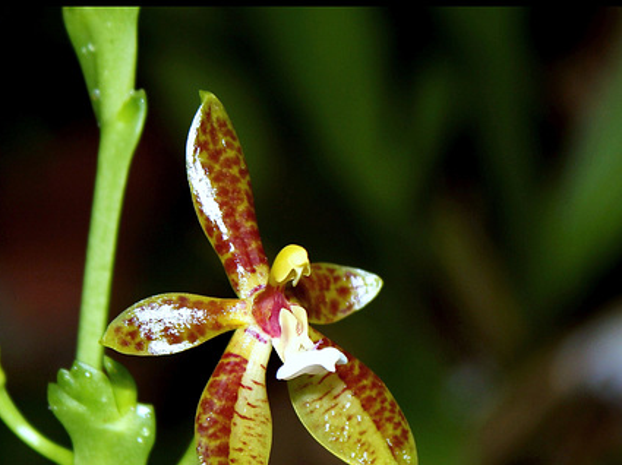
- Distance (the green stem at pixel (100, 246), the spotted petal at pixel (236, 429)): 1 inch
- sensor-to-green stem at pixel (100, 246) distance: 5 inches
